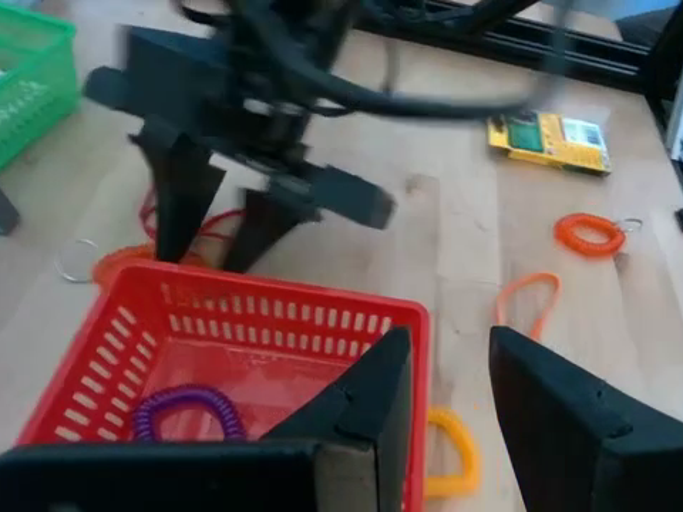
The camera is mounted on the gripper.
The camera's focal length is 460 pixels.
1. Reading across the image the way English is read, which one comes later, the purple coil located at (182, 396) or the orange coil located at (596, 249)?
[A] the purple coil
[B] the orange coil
[B] the orange coil
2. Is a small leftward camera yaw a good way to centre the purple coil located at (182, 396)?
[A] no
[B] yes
[B] yes
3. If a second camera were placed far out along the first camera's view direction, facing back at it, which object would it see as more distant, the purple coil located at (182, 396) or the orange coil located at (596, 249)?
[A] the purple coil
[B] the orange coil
[A] the purple coil
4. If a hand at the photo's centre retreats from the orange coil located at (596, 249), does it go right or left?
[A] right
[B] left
[B] left
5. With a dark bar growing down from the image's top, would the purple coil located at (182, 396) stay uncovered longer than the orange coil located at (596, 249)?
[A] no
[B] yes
[B] yes
